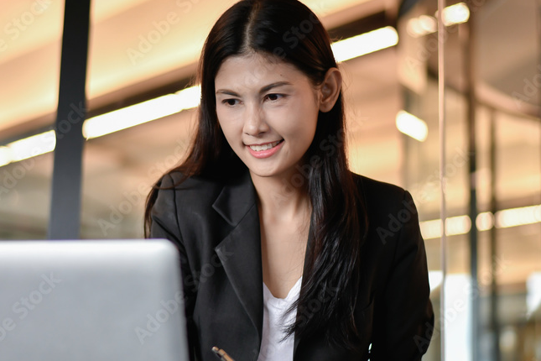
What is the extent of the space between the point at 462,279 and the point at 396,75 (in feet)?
3.83

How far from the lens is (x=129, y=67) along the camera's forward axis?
10.7 feet

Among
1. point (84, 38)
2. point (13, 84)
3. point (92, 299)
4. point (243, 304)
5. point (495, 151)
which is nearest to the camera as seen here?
point (92, 299)

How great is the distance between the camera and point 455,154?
403 cm

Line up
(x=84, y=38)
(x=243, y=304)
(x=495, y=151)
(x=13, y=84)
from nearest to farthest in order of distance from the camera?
(x=243, y=304)
(x=84, y=38)
(x=13, y=84)
(x=495, y=151)

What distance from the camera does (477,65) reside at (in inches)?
155

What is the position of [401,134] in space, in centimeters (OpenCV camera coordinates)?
(72, -25, 403)

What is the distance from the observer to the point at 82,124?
2.23 meters

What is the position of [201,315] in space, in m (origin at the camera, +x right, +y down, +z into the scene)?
(-0.13, 0.26, 1.38)

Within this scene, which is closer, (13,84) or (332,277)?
(332,277)

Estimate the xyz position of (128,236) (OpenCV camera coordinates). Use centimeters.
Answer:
(-77, 30, 386)

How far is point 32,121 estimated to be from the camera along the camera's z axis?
10.4ft

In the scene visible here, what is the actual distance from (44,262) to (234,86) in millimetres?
727

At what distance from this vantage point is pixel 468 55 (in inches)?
156

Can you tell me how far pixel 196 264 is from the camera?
4.75 feet

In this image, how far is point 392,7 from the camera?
392cm

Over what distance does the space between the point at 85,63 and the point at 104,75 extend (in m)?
0.99

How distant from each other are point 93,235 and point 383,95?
1.74 m

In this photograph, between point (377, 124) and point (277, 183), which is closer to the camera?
point (277, 183)

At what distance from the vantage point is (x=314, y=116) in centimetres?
148

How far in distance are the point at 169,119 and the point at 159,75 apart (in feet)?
0.73

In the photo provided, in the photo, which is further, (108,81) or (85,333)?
(108,81)

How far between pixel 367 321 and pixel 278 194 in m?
0.34
